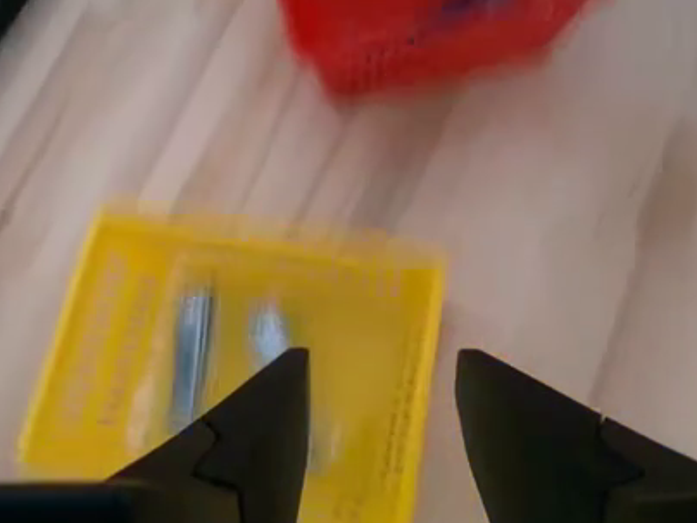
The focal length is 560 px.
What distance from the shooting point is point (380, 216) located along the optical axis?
0.29 meters

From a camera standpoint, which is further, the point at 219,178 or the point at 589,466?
the point at 219,178

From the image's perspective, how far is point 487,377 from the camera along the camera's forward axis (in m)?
0.09

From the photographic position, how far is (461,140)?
0.30m

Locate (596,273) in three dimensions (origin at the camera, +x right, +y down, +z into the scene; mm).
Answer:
(120, 6, 272)

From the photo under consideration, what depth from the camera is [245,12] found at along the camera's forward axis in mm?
335

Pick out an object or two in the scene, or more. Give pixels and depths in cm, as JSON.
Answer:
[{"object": "bin", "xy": [125, 363], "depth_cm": 25.7}]

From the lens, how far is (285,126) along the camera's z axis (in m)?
0.31

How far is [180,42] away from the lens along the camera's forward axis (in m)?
0.33

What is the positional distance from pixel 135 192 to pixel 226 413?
0.835 ft

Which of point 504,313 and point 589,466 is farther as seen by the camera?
point 504,313

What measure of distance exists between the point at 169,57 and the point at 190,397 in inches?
7.85

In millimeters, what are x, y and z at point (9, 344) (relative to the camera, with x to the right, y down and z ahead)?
(-176, 43, 282)

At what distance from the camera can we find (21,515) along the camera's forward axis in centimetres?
3.4

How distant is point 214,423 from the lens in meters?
0.07

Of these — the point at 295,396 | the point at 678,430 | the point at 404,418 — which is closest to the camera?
the point at 295,396

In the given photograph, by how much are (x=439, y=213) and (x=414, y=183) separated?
20 millimetres

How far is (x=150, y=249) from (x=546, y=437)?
0.731 feet
